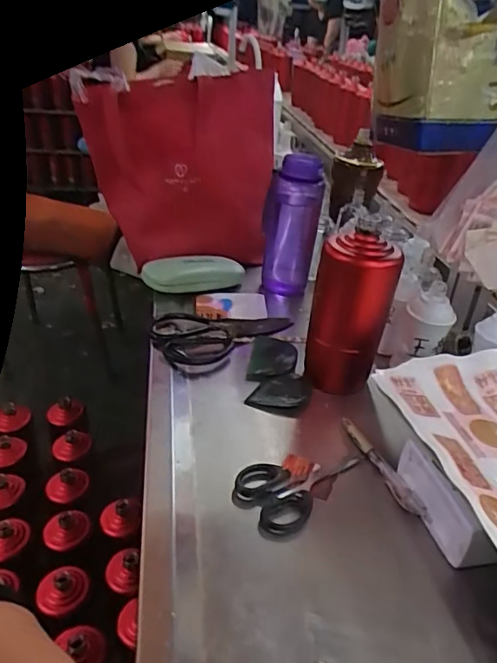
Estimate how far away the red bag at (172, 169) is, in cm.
80.4
